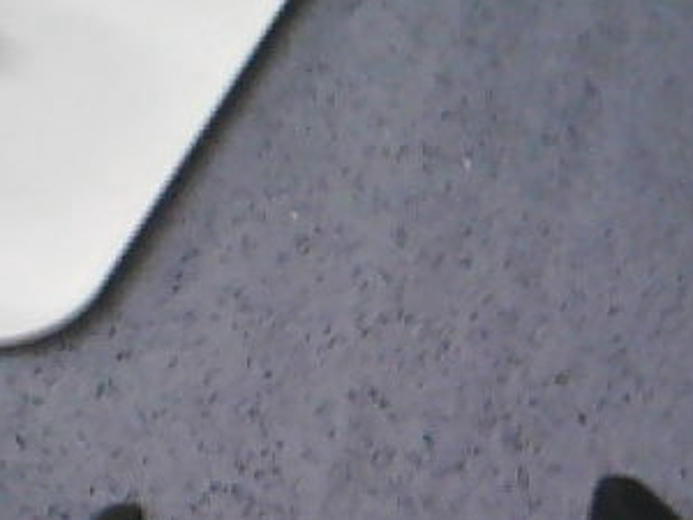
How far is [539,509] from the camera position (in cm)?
33.3

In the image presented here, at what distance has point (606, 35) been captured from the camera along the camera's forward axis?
438 mm

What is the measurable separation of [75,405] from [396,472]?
95 mm

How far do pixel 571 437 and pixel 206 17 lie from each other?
0.20m

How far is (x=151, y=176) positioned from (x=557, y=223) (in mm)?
138

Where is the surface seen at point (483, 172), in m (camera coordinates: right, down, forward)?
(0.048, -0.031, 0.395)

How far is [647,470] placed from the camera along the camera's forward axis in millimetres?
344

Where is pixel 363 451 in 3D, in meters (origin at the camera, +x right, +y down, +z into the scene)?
(0.005, 0.057, 0.335)

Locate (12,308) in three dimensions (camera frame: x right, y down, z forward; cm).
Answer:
(-9.9, 1.4, 34.1)

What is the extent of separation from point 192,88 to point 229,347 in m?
0.10

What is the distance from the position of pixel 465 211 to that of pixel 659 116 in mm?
90

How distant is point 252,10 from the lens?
41.8 centimetres

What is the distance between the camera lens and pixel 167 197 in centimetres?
37.3

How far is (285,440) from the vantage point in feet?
1.10

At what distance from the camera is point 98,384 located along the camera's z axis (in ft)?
1.10

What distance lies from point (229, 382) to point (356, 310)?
0.155ft

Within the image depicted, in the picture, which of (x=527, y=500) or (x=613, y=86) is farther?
(x=613, y=86)

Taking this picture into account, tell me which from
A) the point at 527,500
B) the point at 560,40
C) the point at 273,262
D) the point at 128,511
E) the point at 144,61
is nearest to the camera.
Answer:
the point at 128,511

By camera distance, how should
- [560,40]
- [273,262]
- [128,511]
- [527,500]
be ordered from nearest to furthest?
[128,511]
[527,500]
[273,262]
[560,40]

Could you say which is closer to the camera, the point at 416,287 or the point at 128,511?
the point at 128,511

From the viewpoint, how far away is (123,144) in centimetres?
38.1

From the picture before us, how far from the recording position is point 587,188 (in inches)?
15.65

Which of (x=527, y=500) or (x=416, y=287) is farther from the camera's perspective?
(x=416, y=287)
